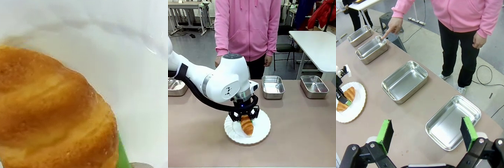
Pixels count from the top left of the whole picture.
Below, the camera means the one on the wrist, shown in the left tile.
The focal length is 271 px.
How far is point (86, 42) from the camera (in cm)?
12.1
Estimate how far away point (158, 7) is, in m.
0.11
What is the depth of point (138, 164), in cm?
12.0
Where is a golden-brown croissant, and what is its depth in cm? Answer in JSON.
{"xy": [50, 148], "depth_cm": 10.3}
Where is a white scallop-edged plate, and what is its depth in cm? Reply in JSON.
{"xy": [166, 43], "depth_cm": 12.3}
